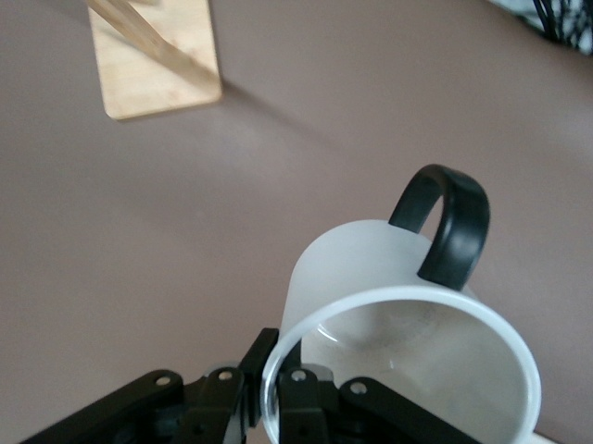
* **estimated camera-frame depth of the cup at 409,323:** 18.9 centimetres
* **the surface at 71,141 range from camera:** 49.3 centimetres
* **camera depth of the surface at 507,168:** 44.9 centimetres
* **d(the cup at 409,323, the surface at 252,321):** 32.7 centimetres
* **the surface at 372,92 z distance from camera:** 45.8 centimetres
